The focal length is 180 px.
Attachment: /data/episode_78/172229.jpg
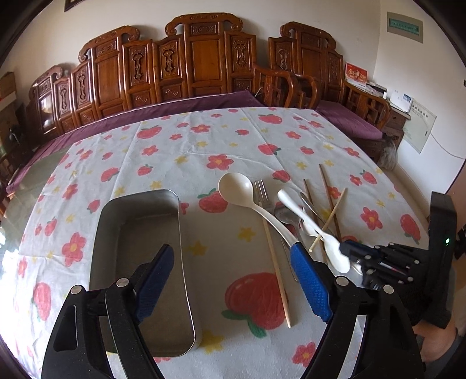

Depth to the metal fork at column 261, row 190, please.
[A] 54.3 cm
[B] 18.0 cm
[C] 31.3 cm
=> [C] 31.3 cm
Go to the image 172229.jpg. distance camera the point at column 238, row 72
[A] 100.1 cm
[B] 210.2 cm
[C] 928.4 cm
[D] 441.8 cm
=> [A] 100.1 cm
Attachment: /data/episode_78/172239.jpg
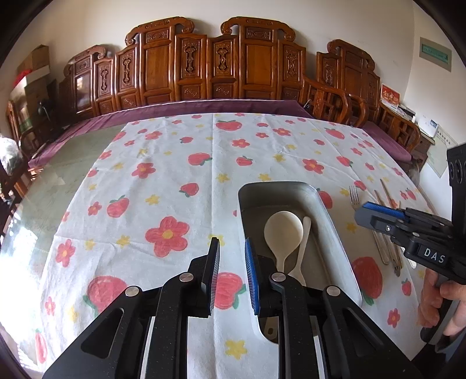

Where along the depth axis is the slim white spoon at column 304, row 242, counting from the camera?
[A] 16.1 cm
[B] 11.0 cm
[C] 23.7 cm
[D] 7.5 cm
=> [C] 23.7 cm
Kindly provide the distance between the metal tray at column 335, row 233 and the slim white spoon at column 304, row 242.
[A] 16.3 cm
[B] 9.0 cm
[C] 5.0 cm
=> [C] 5.0 cm
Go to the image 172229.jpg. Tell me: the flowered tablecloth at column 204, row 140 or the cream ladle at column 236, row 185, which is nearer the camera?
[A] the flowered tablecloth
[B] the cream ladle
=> [B] the cream ladle
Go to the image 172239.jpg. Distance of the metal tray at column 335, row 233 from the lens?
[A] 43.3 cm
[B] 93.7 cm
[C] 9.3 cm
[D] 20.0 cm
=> [D] 20.0 cm
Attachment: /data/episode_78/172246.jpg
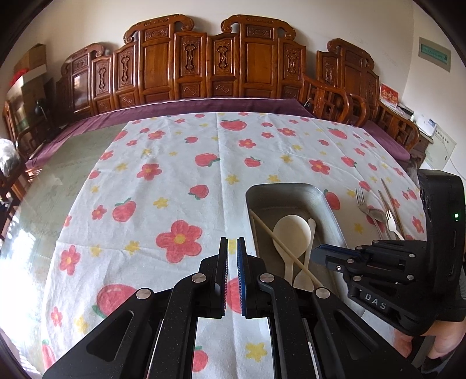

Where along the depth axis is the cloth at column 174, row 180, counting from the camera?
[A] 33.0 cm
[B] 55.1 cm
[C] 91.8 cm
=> [A] 33.0 cm
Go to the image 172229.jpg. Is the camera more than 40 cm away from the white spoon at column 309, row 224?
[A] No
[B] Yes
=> [A] No
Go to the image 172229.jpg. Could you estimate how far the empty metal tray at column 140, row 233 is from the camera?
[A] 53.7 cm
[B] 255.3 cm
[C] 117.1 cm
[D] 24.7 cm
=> [D] 24.7 cm
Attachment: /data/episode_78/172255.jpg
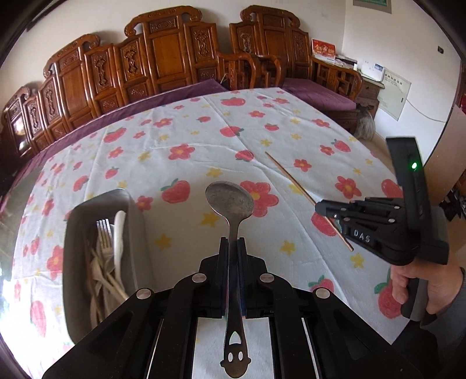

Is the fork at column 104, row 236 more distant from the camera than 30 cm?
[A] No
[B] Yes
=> [A] No
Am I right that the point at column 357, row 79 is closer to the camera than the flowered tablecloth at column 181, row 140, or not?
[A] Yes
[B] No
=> [B] No
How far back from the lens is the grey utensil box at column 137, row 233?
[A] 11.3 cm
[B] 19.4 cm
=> [B] 19.4 cm
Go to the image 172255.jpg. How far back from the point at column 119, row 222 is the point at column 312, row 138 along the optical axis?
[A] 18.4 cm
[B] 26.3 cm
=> [A] 18.4 cm
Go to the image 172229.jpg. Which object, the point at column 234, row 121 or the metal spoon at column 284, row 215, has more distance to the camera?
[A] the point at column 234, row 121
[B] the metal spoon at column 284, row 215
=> [A] the point at column 234, row 121
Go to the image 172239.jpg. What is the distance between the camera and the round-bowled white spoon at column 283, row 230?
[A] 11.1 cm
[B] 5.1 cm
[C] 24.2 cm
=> [C] 24.2 cm
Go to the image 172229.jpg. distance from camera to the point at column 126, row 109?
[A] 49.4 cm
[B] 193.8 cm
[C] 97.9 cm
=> [C] 97.9 cm
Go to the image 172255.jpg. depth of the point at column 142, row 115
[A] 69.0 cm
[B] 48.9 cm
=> [B] 48.9 cm
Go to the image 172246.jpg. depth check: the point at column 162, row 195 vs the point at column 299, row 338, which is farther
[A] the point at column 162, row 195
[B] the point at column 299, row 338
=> [A] the point at column 162, row 195
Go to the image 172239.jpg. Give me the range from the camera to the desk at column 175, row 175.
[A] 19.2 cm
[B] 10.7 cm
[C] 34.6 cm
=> [C] 34.6 cm
